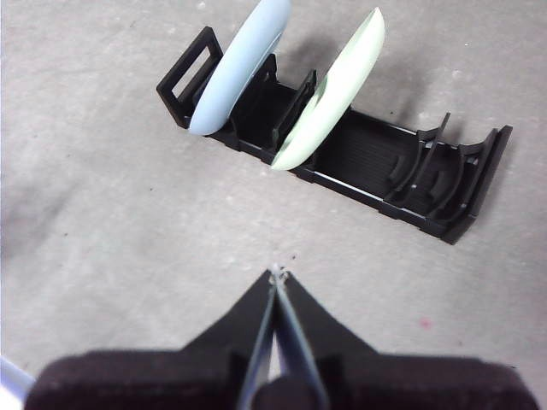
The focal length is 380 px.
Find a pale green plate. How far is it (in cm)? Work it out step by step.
Location: (333, 90)
Endpoints: (286, 169), (383, 19)
Size in pixels = sqrt((383 - 286)^2 + (169 - 19)^2) = 179 px
Actual size: about 16.4 cm
Distance from the camera = focal length * actual size / size in pixels = 380 * 16.4 / 179 = 34.8 cm
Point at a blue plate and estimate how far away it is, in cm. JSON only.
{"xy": [240, 64], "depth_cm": 38.3}
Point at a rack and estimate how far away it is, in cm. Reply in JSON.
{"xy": [367, 171], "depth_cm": 48.2}
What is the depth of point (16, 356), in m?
0.446
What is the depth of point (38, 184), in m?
0.541
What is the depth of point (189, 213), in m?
0.495
